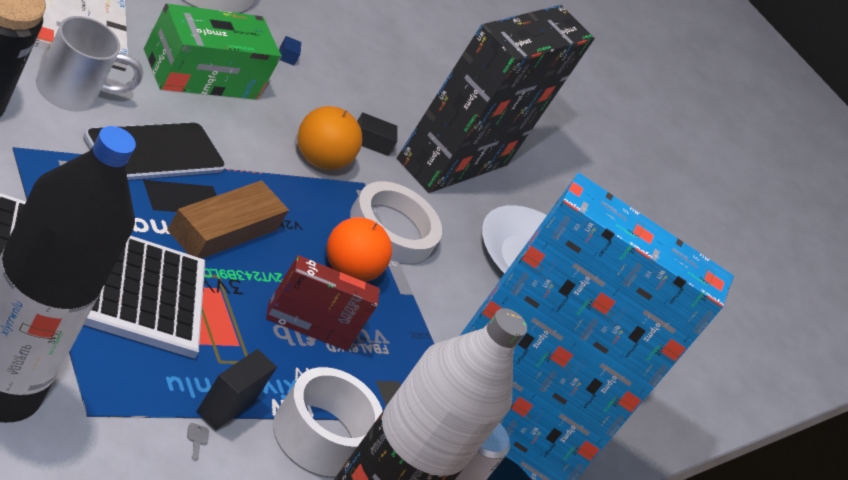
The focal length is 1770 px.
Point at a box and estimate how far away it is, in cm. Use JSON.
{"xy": [322, 303], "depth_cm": 178.6}
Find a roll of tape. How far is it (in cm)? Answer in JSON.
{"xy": [313, 437], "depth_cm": 166.1}
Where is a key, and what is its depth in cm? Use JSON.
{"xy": [197, 437], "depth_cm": 164.7}
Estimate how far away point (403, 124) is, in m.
2.165
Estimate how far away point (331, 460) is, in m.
1.675
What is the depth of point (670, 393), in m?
2.041
